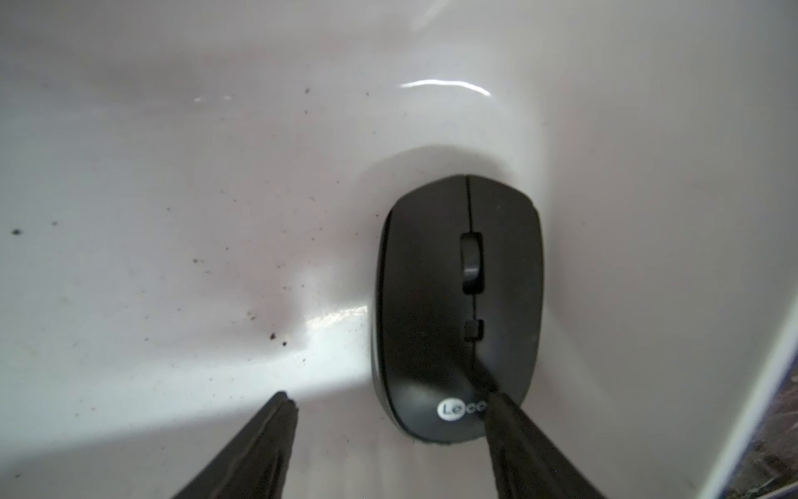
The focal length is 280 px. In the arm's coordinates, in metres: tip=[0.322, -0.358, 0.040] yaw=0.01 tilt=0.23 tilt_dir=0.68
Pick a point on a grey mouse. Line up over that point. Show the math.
Grey mouse: at (447, 361)
Spot straight below the gripper: (390, 407)
Offset right in the picture ~ 0.017 m
Offset up in the picture ~ 0.020 m
Picture right, in the arm's axes = (cos(yaw), sin(yaw)) = (cos(0.01), sin(0.01)) = (1.000, 0.010)
Picture up, in the arm's axes = (-sin(yaw), cos(yaw)) = (-0.010, 1.000)
Move = offset right * picture right + offset up * picture up = 0.017 * (1.000, 0.010) + 0.020 * (-0.010, 1.000) = (0.017, 0.020) m
Goal = tip + move = (0.322, -0.358) + (0.017, 0.020) = (0.339, -0.338) m
Length of the move = sqrt(0.017**2 + 0.020**2) = 0.026 m
Lined up before the move (within 0.02 m)? 0.026 >= 0.02, so no
